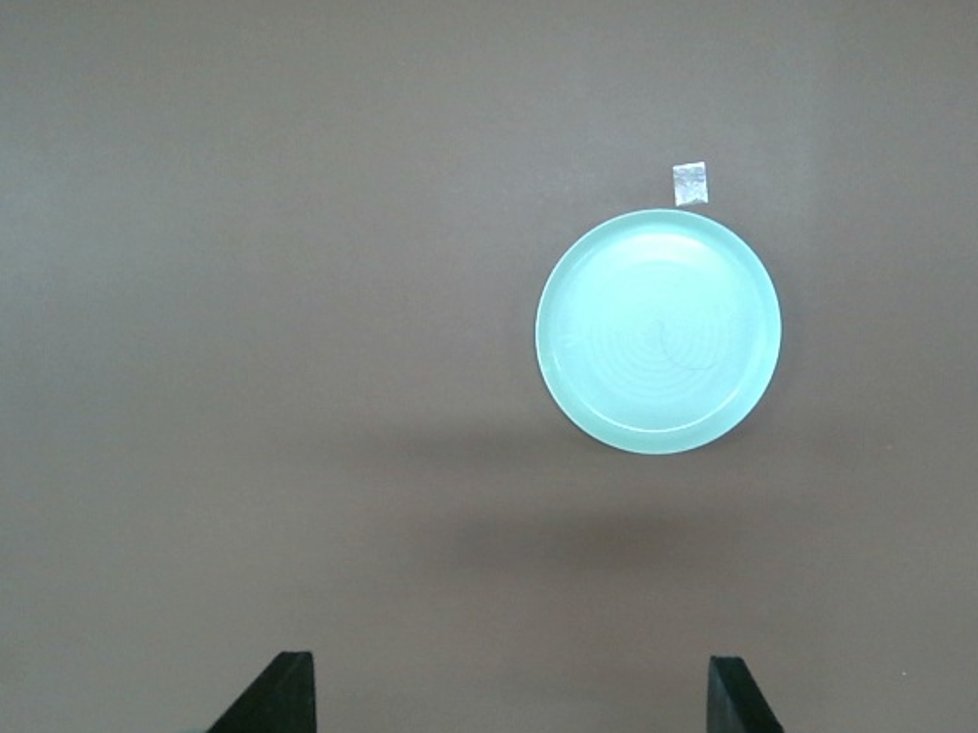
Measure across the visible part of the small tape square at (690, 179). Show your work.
Real size ≈ 3.0 cm
Opposite edges: (689, 164), (692, 205)
Apparent size = sqrt((692 - 689)^2 + (205 - 164)^2) = 41 px
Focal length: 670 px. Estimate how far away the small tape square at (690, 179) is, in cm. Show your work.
Depth = focal length * real size / apparent size = 670 * 3.0 / 41 = 49.0 cm
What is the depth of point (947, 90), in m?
0.467
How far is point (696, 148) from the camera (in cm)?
48.9
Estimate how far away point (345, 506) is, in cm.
57.1
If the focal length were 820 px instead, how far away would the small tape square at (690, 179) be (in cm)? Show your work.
Depth = focal length * real size / apparent size = 820 * 3.0 / 41 = 60.0 cm
